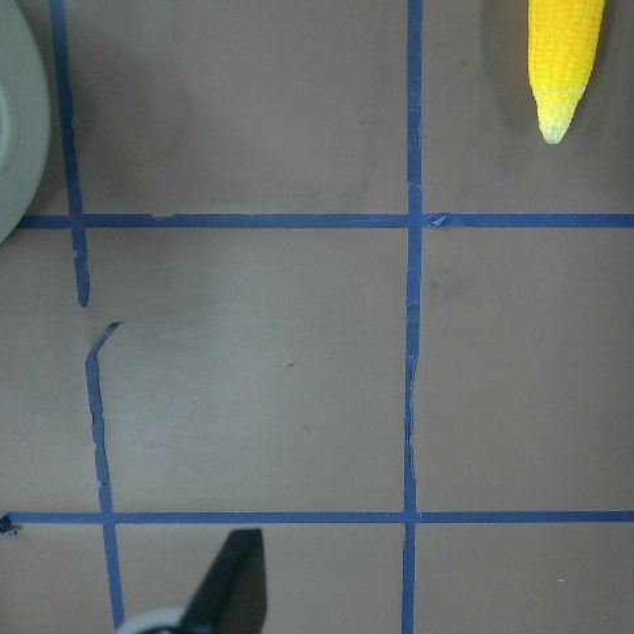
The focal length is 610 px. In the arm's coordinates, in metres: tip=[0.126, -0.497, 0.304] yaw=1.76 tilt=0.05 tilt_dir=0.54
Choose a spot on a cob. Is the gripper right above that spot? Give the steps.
Cob: pixel (564, 27)
Going straight down, the gripper lands at: (413, 333)
Error right in the picture ≈ 0.095 m
Error up in the picture ≈ 0.199 m
Picture right, in the arm's axes = (cos(yaw), sin(yaw)) = (cos(1.76), sin(1.76)) = (-0.188, 0.982)
Picture up, in the arm's axes = (-sin(yaw), cos(yaw)) = (-0.982, -0.188)
Move = error right · picture right + error up · picture up = 0.095 · (-0.188, 0.982) + 0.199 · (-0.982, -0.188) = (-0.213, 0.056) m
Target = tip + move = (0.126, -0.497) + (-0.213, 0.056) = (-0.087, -0.441) m
Distance to move = √((-0.213)² + 0.056²) = 0.220 m
Lined up (within 0.02 m)? 0.220 ≥ 0.02, so no
